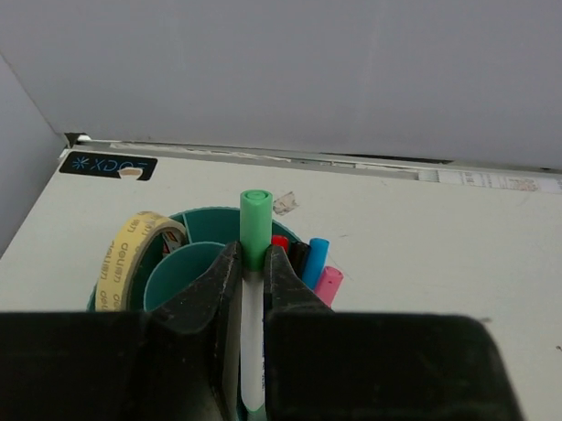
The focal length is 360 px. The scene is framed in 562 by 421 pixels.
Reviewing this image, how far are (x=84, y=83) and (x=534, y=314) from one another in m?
0.50

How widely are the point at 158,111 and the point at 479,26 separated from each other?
332 millimetres

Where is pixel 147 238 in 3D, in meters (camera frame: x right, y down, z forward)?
(-0.077, 0.016, 0.205)

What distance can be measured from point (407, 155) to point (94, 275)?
371mm

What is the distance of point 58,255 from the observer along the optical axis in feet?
1.12

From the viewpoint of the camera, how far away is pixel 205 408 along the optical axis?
0.07 m

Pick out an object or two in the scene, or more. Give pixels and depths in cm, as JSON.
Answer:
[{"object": "cream tape roll", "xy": [130, 255], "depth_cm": 19.9}, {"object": "green-capped white marker", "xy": [254, 220], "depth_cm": 14.5}, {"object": "round teal organizer", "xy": [196, 216], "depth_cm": 25.7}]

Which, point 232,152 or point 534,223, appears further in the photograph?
point 232,152

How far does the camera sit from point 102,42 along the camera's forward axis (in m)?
0.35

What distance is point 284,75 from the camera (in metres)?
0.37

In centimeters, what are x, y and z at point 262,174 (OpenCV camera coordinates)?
(-2.1, -4.0, 40.1)

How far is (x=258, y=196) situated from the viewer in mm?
147

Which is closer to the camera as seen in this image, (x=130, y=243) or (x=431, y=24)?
(x=130, y=243)

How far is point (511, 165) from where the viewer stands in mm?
439

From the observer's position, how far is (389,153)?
44.1cm

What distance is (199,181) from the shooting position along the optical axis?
39.5cm

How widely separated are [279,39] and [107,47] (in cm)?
17.3

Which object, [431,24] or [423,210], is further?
[423,210]
